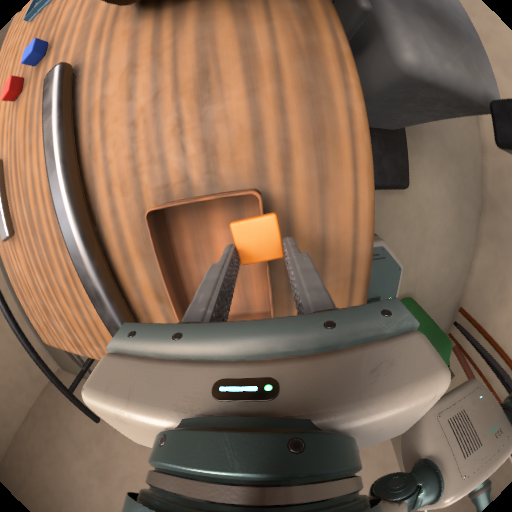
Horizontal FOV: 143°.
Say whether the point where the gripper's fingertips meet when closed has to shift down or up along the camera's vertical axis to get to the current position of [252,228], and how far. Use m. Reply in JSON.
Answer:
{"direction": "up", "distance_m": 0.021}

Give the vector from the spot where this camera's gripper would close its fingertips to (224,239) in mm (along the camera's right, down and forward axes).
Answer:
(-45, -17, 51)

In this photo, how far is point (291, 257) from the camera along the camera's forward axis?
0.155 meters

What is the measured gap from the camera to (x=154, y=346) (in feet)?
0.223

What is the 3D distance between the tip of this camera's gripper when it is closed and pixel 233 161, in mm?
113

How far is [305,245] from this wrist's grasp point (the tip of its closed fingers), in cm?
8.1

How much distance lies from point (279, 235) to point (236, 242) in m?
0.041

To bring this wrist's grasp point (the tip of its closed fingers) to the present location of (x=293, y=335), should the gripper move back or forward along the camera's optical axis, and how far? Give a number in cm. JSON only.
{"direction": "back", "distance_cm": 14.1}

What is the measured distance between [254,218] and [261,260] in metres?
0.042

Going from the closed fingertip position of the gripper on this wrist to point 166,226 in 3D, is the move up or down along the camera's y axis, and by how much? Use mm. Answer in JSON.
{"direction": "up", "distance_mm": 34}

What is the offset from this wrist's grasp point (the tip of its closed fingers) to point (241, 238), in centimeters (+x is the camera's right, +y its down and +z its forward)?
(-1.9, -1.2, -1.5)

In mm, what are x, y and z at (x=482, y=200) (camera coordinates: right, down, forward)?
(1937, -475, 930)

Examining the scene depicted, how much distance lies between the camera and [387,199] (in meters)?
1.026

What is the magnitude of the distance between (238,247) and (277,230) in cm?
4.1

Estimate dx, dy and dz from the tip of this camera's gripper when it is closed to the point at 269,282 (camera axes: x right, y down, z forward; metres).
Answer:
(0.010, 0.034, 0.019)

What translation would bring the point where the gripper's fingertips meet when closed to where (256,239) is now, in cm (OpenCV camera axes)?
(-0.5, -1.1, -1.5)

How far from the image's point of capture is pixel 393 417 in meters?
0.034

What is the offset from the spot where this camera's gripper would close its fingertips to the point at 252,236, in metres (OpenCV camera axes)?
(-0.008, -0.014, -0.016)

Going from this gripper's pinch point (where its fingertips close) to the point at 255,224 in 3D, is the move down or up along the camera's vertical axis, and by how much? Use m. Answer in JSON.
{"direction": "up", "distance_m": 0.025}

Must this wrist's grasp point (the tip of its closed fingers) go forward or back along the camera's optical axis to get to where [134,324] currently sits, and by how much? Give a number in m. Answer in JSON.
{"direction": "back", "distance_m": 0.127}
